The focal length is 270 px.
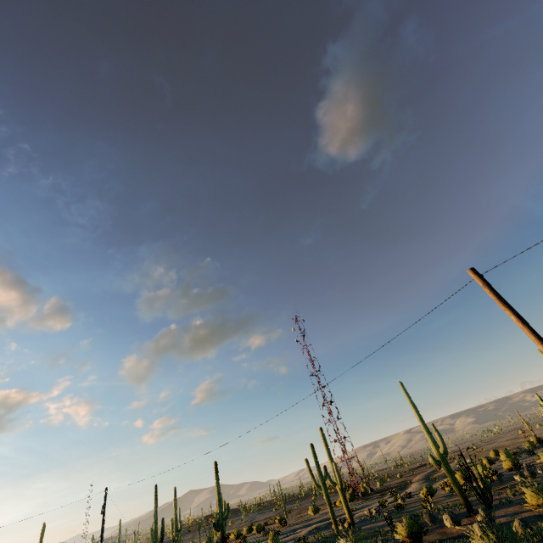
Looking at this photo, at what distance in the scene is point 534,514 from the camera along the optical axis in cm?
1711

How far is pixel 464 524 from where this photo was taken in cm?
1950

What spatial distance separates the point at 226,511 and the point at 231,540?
1840 inches

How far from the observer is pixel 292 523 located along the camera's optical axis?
5725 cm

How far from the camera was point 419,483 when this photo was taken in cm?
6347

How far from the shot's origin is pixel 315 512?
5994 cm

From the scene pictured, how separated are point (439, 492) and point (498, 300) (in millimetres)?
46005

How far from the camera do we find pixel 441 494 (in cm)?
3553

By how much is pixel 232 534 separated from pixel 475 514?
197ft

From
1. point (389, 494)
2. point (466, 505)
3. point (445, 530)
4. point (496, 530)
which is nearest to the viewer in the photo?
point (496, 530)

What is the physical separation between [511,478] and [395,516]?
53.6 feet

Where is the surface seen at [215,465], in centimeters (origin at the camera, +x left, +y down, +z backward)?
(705, 2421, -3391)

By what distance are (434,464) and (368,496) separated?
197 ft

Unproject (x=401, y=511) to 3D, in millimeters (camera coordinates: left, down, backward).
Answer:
(-15253, 28071, -31797)

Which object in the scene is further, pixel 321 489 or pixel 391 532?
pixel 321 489

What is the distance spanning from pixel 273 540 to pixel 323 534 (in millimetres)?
5346

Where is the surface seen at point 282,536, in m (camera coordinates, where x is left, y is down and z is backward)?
(-1.65, 38.30, -39.22)

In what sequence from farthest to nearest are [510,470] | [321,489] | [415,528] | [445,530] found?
[510,470] → [321,489] → [445,530] → [415,528]

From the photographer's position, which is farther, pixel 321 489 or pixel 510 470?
pixel 510 470

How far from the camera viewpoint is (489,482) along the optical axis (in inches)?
1350

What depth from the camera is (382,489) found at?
72.3 meters

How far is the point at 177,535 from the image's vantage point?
40.0 meters

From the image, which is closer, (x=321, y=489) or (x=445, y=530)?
(x=445, y=530)
